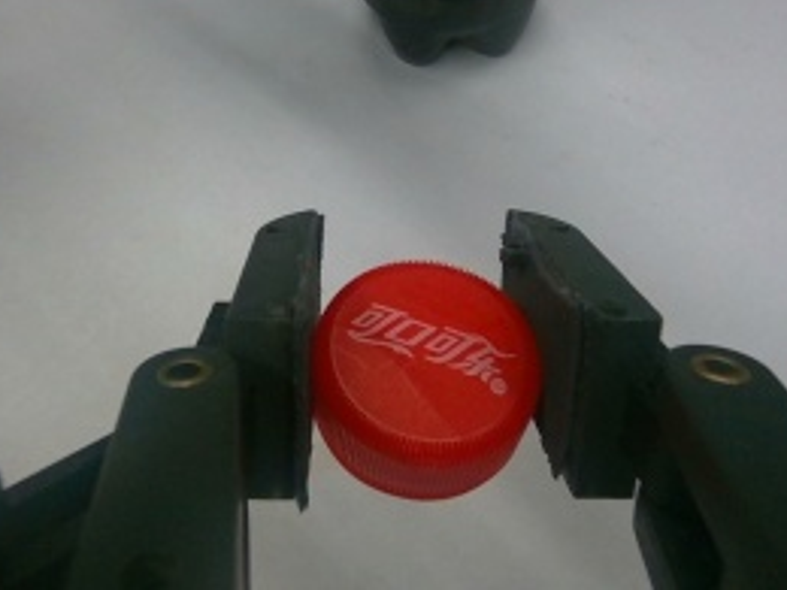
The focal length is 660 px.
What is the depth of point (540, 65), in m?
0.21
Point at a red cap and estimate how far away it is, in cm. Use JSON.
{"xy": [425, 376], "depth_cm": 8.0}
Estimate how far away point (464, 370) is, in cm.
8.1
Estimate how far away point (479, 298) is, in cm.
8.7
